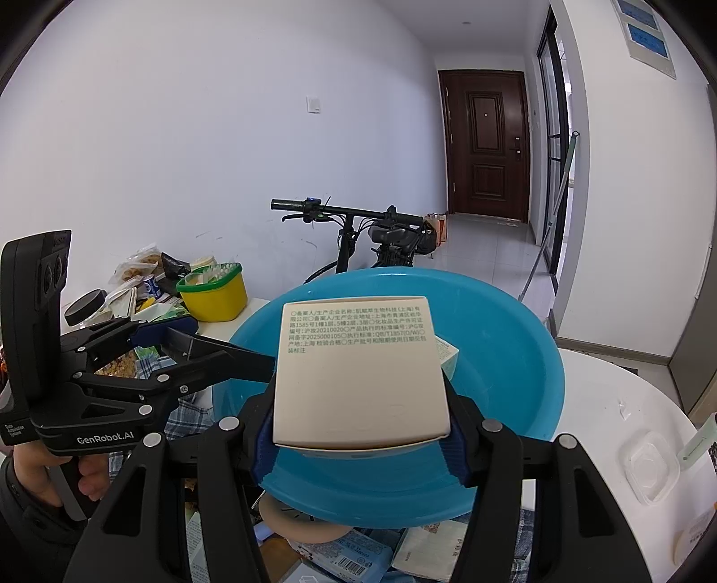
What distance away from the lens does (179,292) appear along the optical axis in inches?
18.87

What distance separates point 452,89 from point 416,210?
214.7 cm

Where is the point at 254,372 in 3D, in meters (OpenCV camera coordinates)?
(-0.069, 0.049, 0.174)

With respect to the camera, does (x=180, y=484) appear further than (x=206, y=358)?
No

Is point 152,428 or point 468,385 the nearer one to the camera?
point 152,428

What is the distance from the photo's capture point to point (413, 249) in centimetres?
155.6

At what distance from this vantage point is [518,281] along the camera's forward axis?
2.032 m

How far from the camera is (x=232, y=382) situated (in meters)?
0.230

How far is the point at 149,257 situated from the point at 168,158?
30.8 centimetres

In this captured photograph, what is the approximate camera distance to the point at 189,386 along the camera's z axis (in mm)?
123

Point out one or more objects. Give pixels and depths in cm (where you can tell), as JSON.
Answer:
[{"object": "cream carton", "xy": [358, 372], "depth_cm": 8.9}, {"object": "clear plastic lid", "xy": [647, 464]}]

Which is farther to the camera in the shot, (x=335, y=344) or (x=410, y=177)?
(x=410, y=177)

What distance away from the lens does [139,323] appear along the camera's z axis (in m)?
0.166

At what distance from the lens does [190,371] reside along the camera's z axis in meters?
0.129

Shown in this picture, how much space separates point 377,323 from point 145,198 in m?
0.816

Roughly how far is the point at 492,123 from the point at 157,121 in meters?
3.800

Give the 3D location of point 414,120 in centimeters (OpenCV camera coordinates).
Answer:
(54.4, -170.8, 218.6)

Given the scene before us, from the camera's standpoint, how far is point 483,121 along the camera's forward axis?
2855 mm
